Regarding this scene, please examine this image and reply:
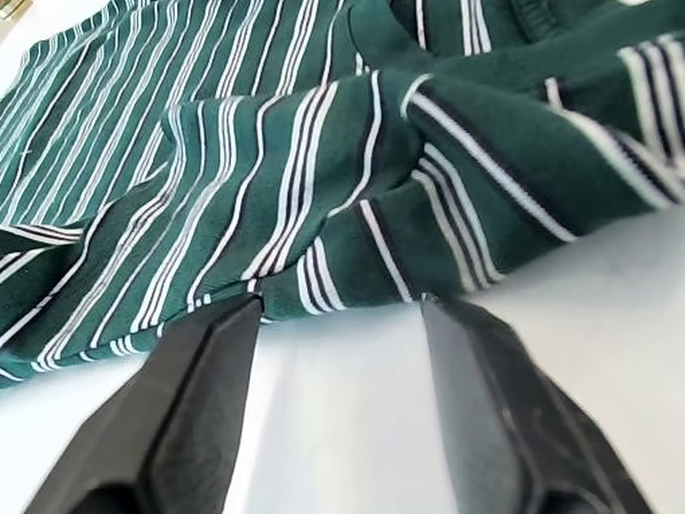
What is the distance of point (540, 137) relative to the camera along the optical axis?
0.285ft

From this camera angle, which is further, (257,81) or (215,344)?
(257,81)

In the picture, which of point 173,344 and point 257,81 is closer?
point 173,344

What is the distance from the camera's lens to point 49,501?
48mm

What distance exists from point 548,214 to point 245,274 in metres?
0.085

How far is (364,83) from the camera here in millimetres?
123

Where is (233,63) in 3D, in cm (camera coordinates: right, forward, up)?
(-5.6, 21.0, 9.9)

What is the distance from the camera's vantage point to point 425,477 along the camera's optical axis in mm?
91

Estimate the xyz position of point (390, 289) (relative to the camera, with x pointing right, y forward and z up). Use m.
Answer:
(0.012, 0.104, -0.008)

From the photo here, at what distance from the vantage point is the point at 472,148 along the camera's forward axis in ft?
0.310

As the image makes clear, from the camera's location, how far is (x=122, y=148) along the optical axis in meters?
0.226

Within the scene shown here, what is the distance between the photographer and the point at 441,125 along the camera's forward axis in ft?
0.321

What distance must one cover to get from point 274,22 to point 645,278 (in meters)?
0.198

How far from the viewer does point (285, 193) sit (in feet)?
0.440

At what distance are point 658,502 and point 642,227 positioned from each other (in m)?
0.055

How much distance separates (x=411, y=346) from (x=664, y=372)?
0.052m

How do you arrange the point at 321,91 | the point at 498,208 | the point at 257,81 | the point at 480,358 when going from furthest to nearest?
the point at 257,81
the point at 321,91
the point at 498,208
the point at 480,358

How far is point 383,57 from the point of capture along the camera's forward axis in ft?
0.488

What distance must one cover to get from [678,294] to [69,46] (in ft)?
1.545

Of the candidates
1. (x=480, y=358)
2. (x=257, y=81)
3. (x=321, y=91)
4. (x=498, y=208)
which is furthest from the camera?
(x=257, y=81)

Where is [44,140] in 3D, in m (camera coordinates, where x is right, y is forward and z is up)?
(-0.216, 0.290, 0.085)

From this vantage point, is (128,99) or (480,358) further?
(128,99)

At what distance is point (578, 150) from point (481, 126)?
20mm
